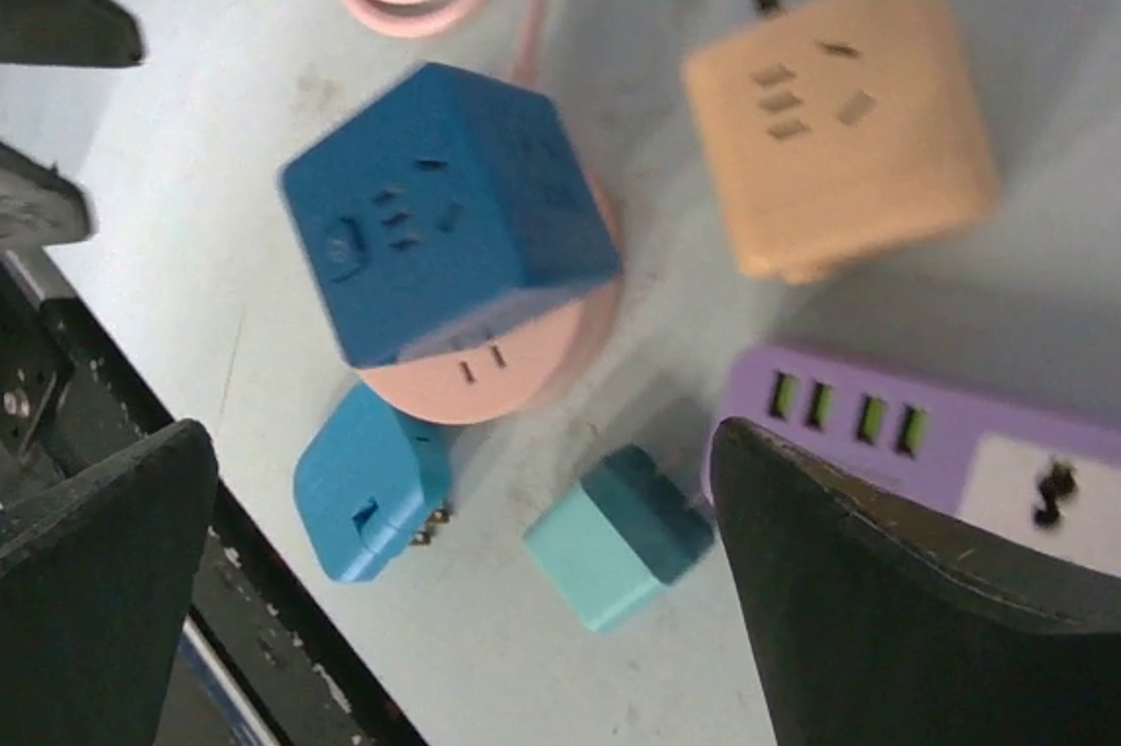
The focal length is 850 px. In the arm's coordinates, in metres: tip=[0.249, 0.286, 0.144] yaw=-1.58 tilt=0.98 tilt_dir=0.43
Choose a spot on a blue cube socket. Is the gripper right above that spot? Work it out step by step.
Blue cube socket: pixel (440, 199)
Going straight down, the gripper lands at: (694, 379)
Error right in the picture: about -0.031 m
Error up in the picture: about 0.049 m
Picture right, in the arm's axes = (cos(yaw), sin(yaw)) = (cos(-1.58), sin(-1.58)) = (-0.009, -1.000)
Picture up, in the arm's axes = (-sin(yaw), cos(yaw)) = (1.000, -0.009)
Move = error right * picture right + error up * picture up = -0.031 * (-0.009, -1.000) + 0.049 * (1.000, -0.009) = (0.049, 0.031) m
Target = tip + move = (0.249, 0.286) + (0.049, 0.031) = (0.298, 0.317) m
Length of the move = sqrt(0.049^2 + 0.031^2) = 0.058 m
Lined up (within 0.02 m)? 0.058 >= 0.02, so no
